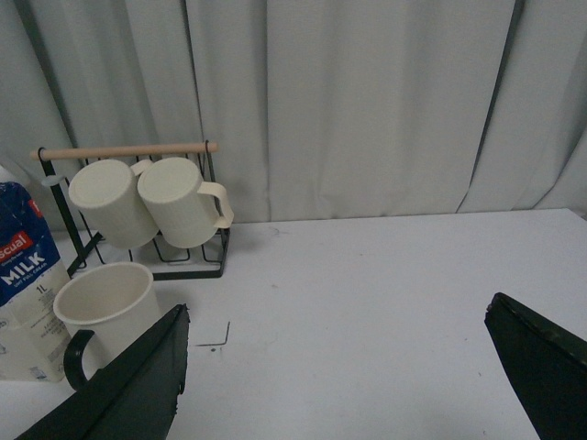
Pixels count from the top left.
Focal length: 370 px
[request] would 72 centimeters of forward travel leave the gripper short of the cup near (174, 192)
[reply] no
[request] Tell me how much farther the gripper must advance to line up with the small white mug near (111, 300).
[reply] approx. 24 centimeters
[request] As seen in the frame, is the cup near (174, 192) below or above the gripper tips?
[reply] above
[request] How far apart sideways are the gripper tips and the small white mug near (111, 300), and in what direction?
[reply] 22 centimeters left
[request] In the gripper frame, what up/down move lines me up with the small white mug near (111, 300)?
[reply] 22 centimeters down
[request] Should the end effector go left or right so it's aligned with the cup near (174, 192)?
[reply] left
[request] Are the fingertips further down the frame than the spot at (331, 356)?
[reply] no
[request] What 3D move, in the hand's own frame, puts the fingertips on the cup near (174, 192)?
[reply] 15 centimeters left, 11 centimeters down, 31 centimeters forward
